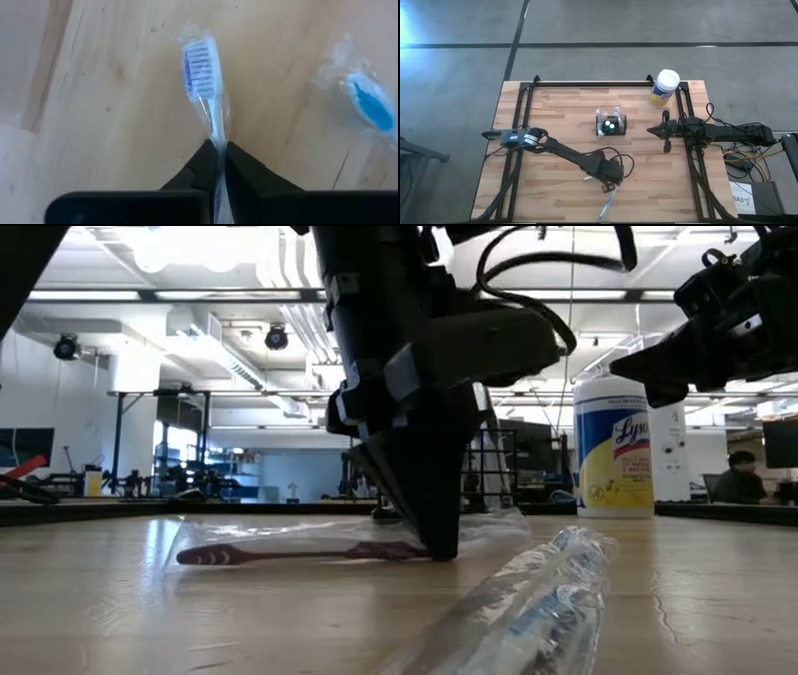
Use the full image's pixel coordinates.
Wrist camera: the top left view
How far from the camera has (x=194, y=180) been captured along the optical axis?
64 millimetres

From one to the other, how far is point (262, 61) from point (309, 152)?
0.043 meters

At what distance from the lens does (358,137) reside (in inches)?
3.25

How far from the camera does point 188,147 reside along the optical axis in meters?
0.084

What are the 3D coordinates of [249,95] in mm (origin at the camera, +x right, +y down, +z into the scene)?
(20, -7, 81)

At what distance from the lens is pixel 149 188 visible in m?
0.087

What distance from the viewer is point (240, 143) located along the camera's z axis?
0.084 metres

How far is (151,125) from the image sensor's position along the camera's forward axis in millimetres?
83

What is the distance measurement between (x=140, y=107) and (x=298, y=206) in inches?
2.60

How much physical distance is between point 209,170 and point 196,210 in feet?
0.121

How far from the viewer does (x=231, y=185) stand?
0.084 m

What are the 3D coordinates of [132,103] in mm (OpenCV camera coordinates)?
(-29, -4, 84)

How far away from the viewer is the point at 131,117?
0.084 metres

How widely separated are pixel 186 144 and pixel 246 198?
0.031m
